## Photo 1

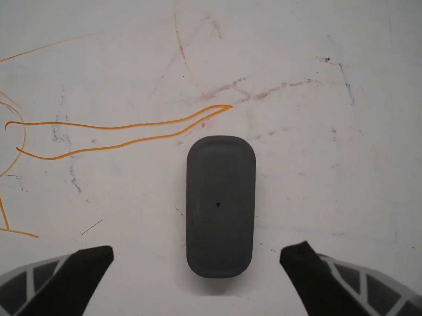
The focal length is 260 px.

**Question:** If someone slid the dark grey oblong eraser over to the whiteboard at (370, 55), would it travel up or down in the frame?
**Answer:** Up.

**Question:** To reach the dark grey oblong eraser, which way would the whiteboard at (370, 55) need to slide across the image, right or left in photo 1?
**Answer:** Left.

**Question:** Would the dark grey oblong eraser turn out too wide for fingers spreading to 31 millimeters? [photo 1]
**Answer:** Yes.

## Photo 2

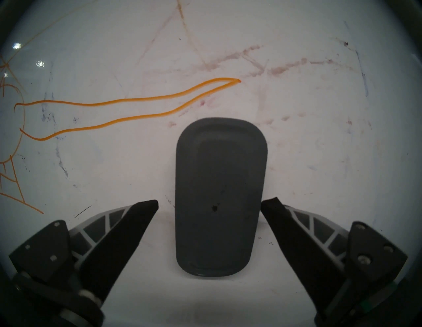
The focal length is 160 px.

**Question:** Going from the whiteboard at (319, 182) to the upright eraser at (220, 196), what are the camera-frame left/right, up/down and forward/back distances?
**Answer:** Left 89 millimeters; down 4 millimeters; back 28 millimeters.

